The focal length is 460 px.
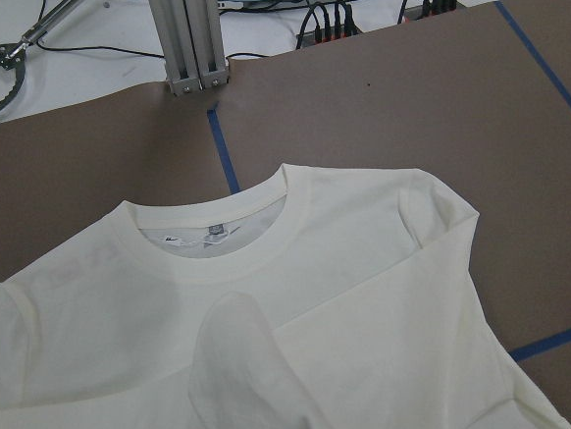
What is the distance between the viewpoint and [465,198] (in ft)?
1.540

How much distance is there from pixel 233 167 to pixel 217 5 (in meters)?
0.157

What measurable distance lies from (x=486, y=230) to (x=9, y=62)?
2.201 ft

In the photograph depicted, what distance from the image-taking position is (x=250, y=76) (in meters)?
0.537

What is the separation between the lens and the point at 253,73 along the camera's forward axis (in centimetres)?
53.9

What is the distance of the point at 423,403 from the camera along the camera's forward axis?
1.223ft

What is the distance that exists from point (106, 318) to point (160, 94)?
0.257 metres

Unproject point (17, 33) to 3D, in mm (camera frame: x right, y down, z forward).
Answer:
(-416, -280, 707)

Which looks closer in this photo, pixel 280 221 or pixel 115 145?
pixel 280 221

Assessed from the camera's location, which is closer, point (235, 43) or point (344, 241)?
point (344, 241)

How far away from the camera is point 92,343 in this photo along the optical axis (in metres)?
0.396

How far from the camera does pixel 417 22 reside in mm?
582

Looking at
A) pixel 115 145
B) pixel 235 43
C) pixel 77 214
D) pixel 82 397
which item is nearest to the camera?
pixel 82 397

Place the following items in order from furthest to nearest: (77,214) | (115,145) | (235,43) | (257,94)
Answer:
(235,43)
(257,94)
(115,145)
(77,214)

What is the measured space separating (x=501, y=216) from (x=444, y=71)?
0.194m

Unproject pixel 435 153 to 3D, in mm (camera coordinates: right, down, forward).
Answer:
(161, -65, 493)

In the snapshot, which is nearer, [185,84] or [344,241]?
[344,241]

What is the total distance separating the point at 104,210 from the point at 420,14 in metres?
0.539

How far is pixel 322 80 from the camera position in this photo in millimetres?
537

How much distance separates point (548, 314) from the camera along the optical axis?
16.33 inches

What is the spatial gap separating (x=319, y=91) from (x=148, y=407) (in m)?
0.371

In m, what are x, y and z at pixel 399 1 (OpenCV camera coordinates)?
(0.177, -0.330, 0.713)

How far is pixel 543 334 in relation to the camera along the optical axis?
406 millimetres
